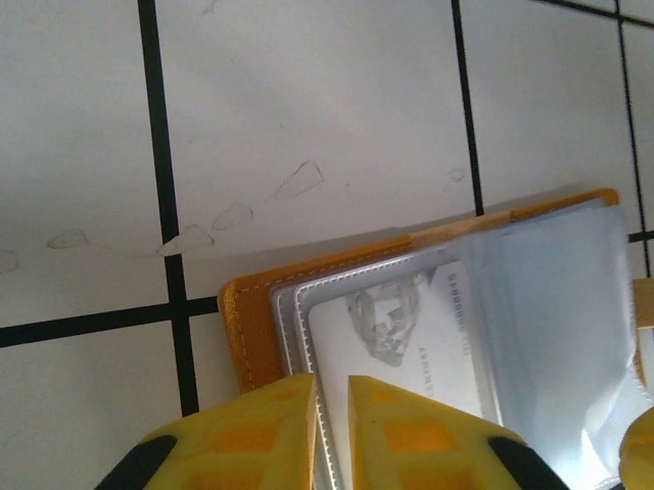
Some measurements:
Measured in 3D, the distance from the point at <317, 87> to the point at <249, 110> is 0.02 meters.
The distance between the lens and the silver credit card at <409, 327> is 0.11 meters.
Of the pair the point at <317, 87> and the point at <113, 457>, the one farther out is the point at <317, 87>.
